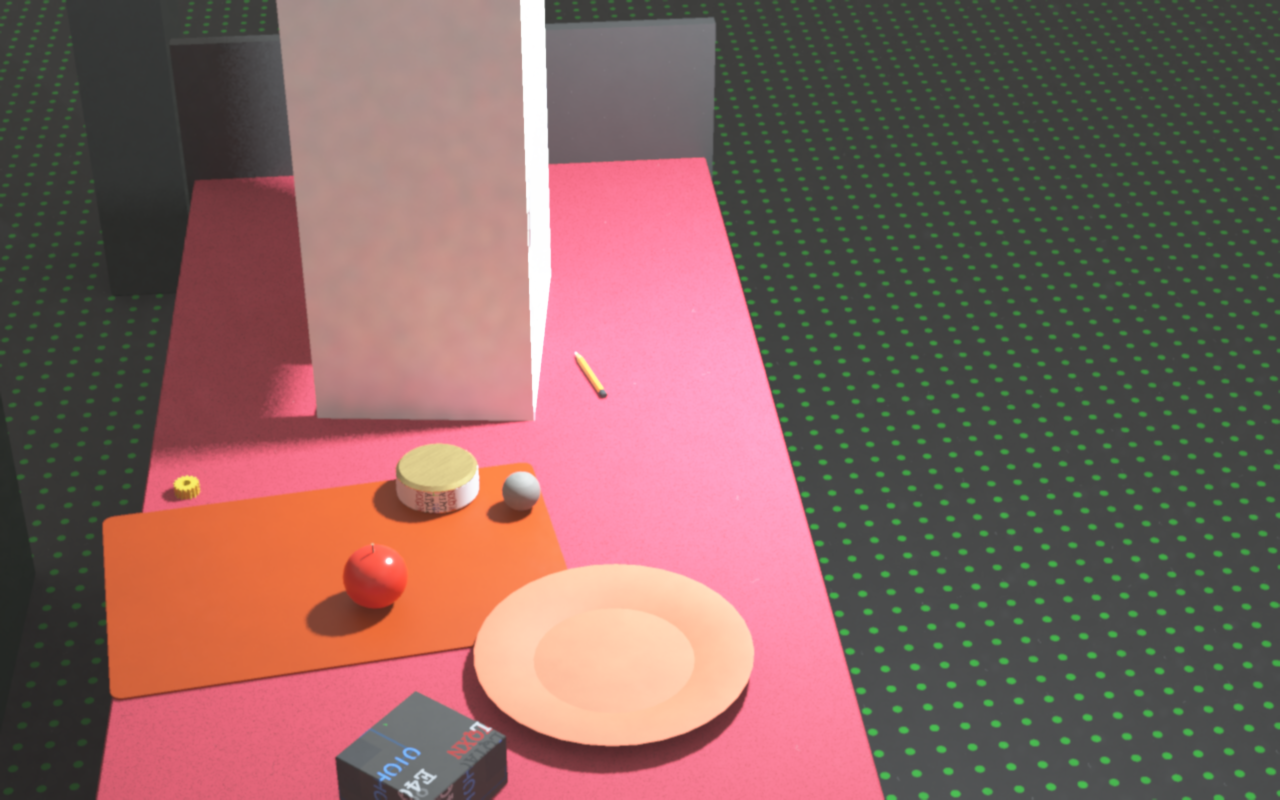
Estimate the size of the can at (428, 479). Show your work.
Physical span ≈ 8.3 cm
Edges: (396, 479), (477, 479)
Apparent span = 477 − 396 = 81 px
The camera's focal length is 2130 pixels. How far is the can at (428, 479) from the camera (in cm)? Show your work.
Distance = focal length × physical span ÷ apparent span = 2130 × 8.3 ÷ 81 = 218.3 cm
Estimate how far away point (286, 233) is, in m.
2.693
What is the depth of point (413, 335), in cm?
228.0
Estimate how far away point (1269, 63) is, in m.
4.688
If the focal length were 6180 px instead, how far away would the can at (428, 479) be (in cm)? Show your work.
Distance = focal length × physical span ÷ apparent span = 6180 × 8.3 ÷ 81 = 633.3 cm
